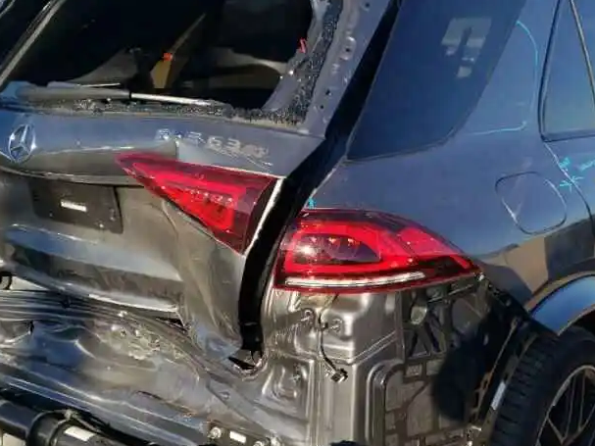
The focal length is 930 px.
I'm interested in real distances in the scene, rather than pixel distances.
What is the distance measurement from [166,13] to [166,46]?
13 cm

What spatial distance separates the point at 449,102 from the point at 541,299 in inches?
23.3

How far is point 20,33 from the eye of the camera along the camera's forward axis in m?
3.00

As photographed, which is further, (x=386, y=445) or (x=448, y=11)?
(x=448, y=11)

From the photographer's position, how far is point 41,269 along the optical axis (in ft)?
8.05

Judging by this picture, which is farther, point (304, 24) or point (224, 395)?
point (304, 24)

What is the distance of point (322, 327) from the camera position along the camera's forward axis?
1.97m

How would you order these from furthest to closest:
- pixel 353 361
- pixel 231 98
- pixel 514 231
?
pixel 231 98 > pixel 514 231 > pixel 353 361

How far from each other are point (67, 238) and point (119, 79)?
36.2 inches

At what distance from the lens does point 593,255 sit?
9.00 ft

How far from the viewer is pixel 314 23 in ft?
7.38

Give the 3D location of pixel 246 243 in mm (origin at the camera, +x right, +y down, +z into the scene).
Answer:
(-107, 44, 1971)

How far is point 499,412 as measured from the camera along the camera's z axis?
239 cm

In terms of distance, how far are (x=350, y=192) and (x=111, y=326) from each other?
0.78 metres

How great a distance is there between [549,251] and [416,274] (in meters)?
0.63

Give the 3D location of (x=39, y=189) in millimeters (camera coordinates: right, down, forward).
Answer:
(-654, -83, 2398)

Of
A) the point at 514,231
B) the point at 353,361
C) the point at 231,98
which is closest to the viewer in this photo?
the point at 353,361

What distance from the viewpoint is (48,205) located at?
2.40 meters

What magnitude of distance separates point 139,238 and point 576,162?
1.34 m

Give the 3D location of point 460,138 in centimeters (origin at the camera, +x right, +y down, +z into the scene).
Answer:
(41, -21, 234)

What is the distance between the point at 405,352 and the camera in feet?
6.61

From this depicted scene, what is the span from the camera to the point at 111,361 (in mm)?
2408

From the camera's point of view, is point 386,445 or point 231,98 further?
point 231,98
